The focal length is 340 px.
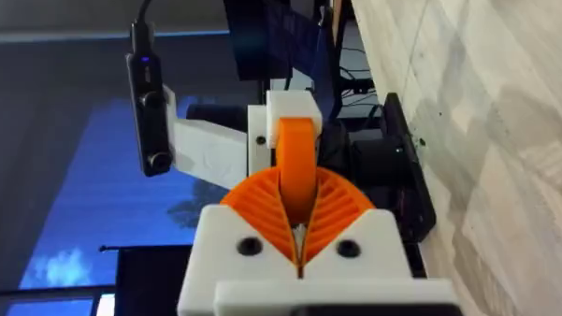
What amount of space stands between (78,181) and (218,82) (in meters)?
1.418

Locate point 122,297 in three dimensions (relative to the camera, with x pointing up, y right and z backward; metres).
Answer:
(-0.577, -0.650, -1.433)

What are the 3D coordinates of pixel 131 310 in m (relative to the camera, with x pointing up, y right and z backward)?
(-0.622, -0.607, -1.412)

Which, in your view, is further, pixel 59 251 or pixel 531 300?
pixel 59 251

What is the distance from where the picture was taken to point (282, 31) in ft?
3.568

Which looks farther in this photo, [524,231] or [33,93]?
[33,93]

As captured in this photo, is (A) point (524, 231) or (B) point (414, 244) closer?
(A) point (524, 231)

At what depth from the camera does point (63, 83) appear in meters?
3.032

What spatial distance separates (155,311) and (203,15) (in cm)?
290.0

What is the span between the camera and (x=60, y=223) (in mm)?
2526

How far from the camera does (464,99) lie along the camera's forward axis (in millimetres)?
303

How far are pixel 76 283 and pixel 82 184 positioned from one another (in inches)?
28.38

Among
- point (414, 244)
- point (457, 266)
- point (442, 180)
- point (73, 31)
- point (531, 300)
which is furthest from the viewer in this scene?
point (73, 31)

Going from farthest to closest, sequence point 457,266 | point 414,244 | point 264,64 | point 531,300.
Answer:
point 264,64
point 414,244
point 457,266
point 531,300

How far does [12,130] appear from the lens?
283.0 centimetres

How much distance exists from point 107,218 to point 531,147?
9.102 ft

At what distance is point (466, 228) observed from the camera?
1.010 ft

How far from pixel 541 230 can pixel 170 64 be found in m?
3.460

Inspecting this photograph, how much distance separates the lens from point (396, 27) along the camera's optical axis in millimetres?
471

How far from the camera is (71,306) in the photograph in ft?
7.593

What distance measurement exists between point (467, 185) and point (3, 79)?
3.832 m

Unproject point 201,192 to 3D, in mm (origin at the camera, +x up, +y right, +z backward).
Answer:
(-263, -610, -2655)

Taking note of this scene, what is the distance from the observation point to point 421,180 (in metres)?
0.394
